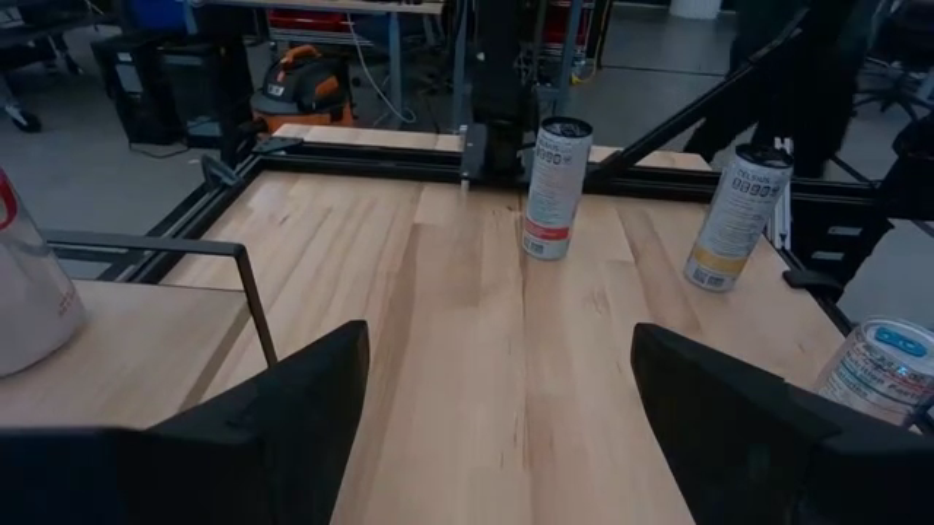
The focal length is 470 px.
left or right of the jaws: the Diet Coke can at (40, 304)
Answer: left
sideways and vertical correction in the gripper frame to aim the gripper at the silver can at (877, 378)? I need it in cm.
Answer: right 23.9 centimetres and down 10.7 centimetres
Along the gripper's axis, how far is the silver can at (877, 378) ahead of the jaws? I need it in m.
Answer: 0.151 metres
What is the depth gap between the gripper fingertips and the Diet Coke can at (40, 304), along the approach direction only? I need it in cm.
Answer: 9.8 centimetres
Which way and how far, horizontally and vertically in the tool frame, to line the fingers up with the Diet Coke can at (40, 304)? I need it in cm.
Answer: left 20.7 centimetres and down 3.3 centimetres
